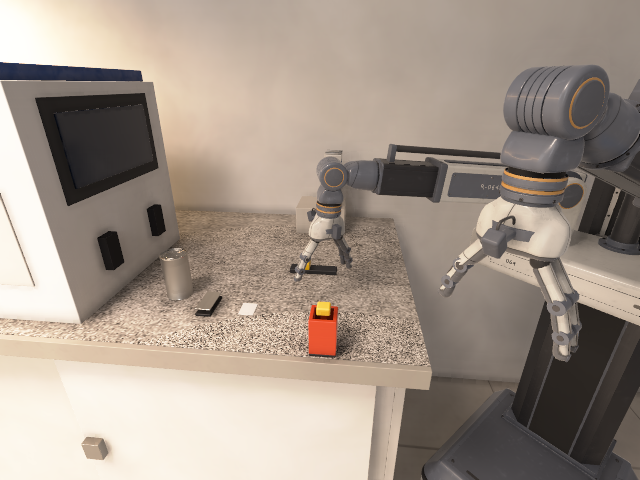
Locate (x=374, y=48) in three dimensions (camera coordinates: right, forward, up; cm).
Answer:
(19.1, 123.1, 67.2)

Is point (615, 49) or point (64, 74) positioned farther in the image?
point (615, 49)

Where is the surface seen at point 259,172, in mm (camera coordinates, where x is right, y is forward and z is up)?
(-251, 1454, 280)

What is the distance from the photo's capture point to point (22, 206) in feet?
2.321

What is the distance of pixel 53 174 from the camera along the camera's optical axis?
2.382 feet

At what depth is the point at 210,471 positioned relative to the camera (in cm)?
97.1

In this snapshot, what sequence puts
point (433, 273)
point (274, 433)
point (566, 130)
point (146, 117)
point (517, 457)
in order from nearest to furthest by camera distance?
point (566, 130) < point (274, 433) < point (146, 117) < point (517, 457) < point (433, 273)

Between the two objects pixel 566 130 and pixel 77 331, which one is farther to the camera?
pixel 77 331

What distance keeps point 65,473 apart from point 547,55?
210.3 cm

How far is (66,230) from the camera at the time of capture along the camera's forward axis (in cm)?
76.5

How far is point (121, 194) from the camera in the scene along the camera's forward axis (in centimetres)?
94.1

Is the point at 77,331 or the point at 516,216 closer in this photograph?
the point at 516,216

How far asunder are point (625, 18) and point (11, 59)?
7.215 feet

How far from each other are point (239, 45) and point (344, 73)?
39.3 centimetres

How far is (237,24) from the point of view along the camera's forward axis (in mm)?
1244

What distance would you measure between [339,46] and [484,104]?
1.839ft

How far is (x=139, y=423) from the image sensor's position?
0.918 metres

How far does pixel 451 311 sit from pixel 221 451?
3.747ft

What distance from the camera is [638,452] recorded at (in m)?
1.430

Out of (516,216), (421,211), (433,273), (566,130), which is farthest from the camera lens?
(433,273)

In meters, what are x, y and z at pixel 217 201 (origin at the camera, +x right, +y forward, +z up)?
(-0.446, 1.526, 0.167)

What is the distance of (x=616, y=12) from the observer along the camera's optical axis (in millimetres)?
1122

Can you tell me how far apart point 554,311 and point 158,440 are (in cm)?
99.9
